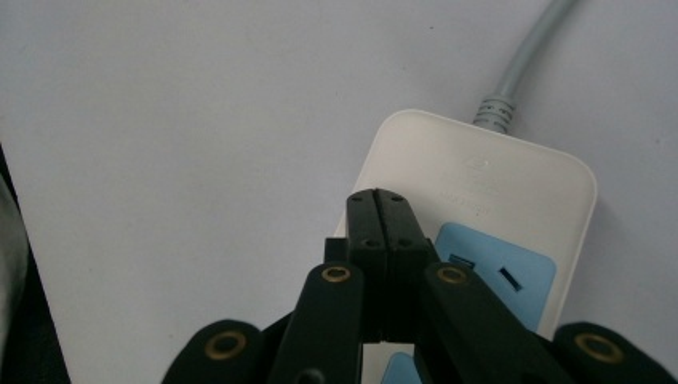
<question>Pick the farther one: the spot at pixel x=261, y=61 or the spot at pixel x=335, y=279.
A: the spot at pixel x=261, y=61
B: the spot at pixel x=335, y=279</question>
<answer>A</answer>
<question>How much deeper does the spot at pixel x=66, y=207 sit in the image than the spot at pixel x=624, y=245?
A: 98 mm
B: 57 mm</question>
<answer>B</answer>
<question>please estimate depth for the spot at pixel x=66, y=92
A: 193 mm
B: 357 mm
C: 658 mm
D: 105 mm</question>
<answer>A</answer>
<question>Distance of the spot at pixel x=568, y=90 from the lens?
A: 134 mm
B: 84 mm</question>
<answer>A</answer>
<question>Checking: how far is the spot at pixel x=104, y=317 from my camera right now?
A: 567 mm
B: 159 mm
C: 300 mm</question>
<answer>B</answer>
